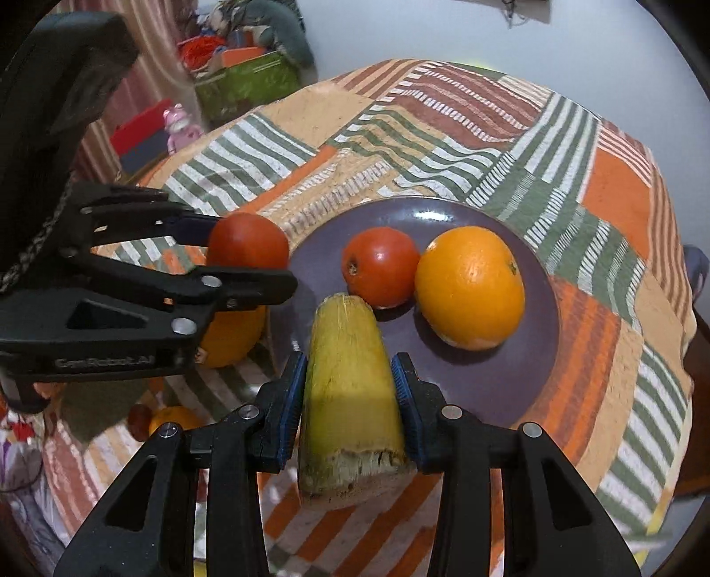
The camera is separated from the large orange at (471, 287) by 4.8 in.
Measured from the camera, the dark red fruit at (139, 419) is 5.2 in away.
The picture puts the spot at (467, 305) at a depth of 4.9 in.
